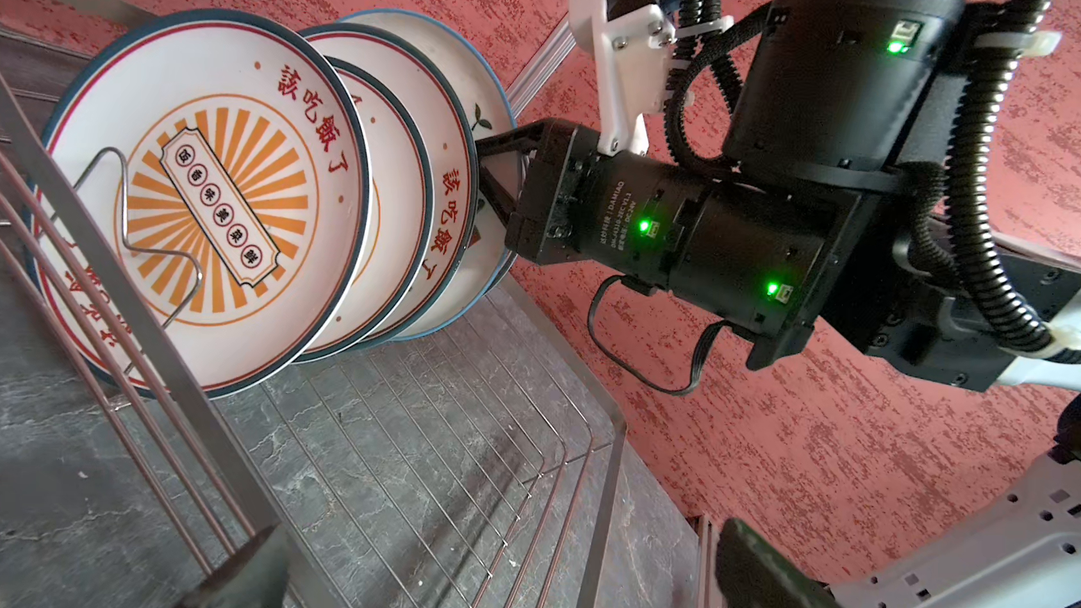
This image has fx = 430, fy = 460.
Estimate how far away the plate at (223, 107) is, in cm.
21.4
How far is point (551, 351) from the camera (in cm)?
68.8
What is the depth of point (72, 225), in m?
0.152
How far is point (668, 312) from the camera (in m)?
0.723
